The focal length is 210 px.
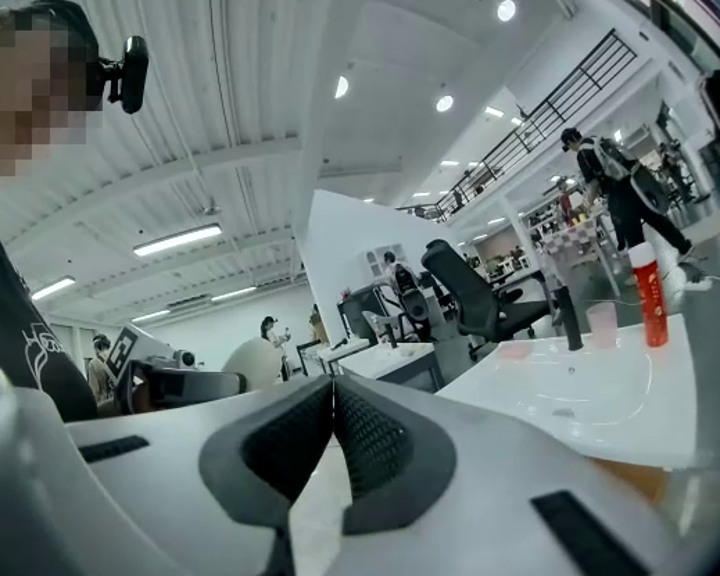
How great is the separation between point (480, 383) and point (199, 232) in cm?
303.7

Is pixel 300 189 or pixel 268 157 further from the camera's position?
pixel 300 189

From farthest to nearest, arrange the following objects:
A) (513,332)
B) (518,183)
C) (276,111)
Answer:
(518,183) > (276,111) > (513,332)

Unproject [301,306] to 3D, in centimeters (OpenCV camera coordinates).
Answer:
(-145.3, 46.3, 510.6)

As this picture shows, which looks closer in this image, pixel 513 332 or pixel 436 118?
pixel 513 332

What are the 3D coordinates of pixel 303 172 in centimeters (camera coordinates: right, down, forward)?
(-62.7, -131.7, 213.2)

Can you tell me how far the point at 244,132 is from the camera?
1.519 metres

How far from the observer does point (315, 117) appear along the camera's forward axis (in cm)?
147.8

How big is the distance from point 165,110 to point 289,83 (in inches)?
41.60

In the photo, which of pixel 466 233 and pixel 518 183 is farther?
pixel 466 233

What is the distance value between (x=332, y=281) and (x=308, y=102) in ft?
8.542

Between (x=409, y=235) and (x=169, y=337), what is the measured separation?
6.379m

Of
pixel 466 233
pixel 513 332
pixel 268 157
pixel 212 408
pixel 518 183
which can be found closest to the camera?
pixel 212 408

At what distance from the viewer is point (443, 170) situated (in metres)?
7.232

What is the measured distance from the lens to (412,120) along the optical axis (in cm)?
481.2

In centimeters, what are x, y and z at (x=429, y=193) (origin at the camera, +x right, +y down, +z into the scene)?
(274.2, -359.9, 757.1)

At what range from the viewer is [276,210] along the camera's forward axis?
3.016 metres

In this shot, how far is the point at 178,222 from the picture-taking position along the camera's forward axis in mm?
2162

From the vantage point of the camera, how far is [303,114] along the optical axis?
1533mm

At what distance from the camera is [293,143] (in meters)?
1.835

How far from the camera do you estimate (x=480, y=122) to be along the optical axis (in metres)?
5.469

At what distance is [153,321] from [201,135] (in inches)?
188.57

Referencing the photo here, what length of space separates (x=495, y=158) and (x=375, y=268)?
5.327m
